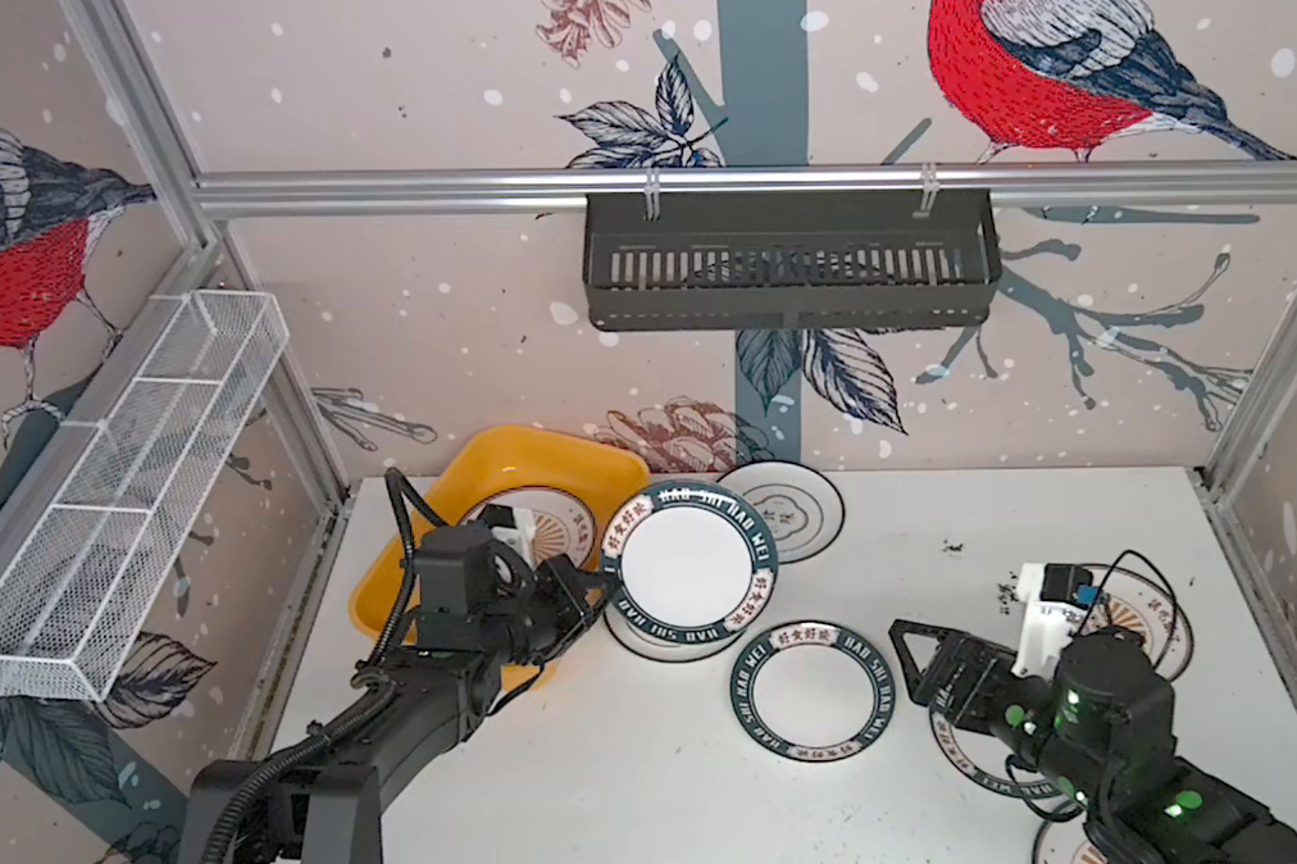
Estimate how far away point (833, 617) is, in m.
1.09
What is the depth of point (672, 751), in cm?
97.9
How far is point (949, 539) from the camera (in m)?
1.16
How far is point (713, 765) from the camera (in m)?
0.97
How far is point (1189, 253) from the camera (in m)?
1.02
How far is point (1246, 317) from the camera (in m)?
1.08
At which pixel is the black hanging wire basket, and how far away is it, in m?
(932, 259), 0.957 m
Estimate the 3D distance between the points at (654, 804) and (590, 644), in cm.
20.7
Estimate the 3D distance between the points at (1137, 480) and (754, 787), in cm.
66.3
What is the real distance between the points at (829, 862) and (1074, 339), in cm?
67.7
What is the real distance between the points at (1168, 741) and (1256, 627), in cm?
58.5
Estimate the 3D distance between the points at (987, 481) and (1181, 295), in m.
0.31
